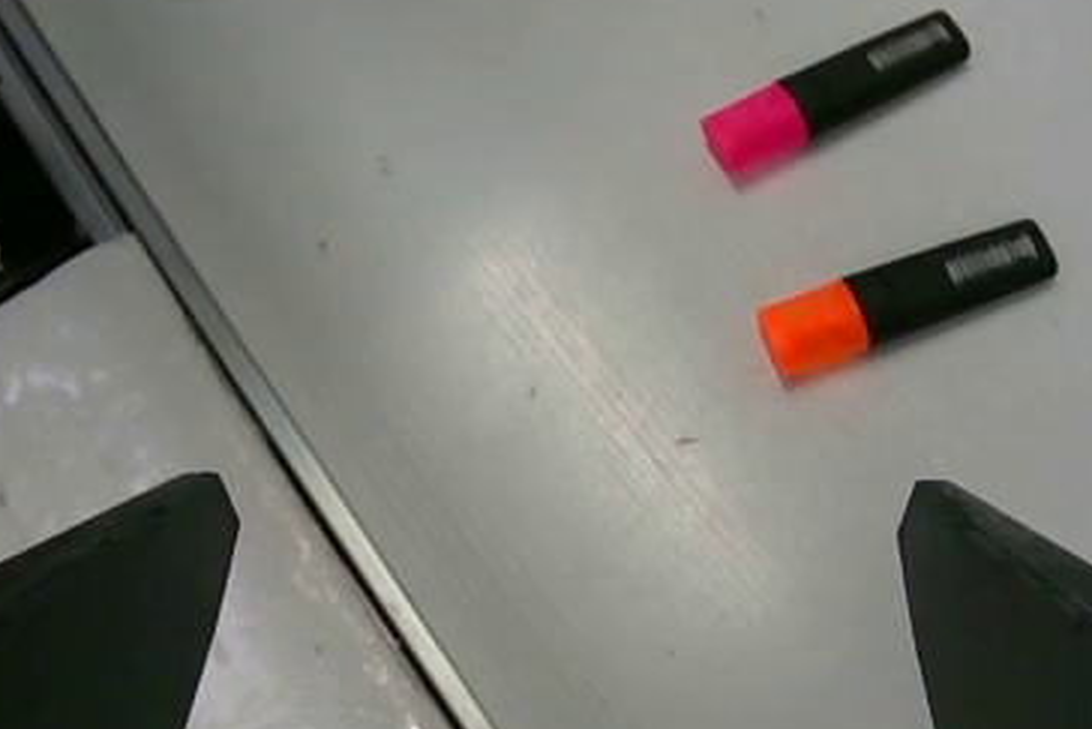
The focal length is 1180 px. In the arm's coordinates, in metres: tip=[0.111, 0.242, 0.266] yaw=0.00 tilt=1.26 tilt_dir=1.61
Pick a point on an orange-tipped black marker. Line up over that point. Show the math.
Orange-tipped black marker: pixel (841, 319)
Spot straight below the gripper: (692, 704)
Error right in the image ≈ 0.055 m
Error up in the image ≈ 0.125 m
Image right, in the arm's axes = (cos(yaw), sin(yaw)) = (cos(0.00), sin(0.00)) = (1.000, 0.000)
Image up, in the arm's axes = (-sin(yaw), cos(yaw)) = (0.000, 1.000)
Move = error right × image right + error up × image up = 0.055 × (1.000, 0.000) + 0.125 × (0.000, 1.000) = (0.055, 0.125) m
Goal = tip + move = (0.111, 0.242) + (0.055, 0.125) = (0.166, 0.367) m
Distance to move = √(0.055² + 0.125²) = 0.137 m
Lined up before the move (within 0.02 m)? 0.137 ≥ 0.02, so no
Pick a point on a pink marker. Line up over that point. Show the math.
Pink marker: pixel (829, 94)
Spot straight below the gripper: (692, 704)
Error right in the image ≈ 0.057 m
Error up in the image ≈ 0.216 m
Image right, in the arm's axes = (cos(yaw), sin(yaw)) = (cos(0.00), sin(0.00)) = (1.000, 0.000)
Image up, in the arm's axes = (-sin(yaw), cos(yaw)) = (0.000, 1.000)
Move = error right × image right + error up × image up = 0.057 × (1.000, 0.000) + 0.216 × (0.000, 1.000) = (0.057, 0.216) m
Goal = tip + move = (0.111, 0.242) + (0.057, 0.216) = (0.168, 0.458) m
Distance to move = √(0.057² + 0.216²) = 0.223 m
Lined up before the move (within 0.02 m)? 0.223 ≥ 0.02, so no
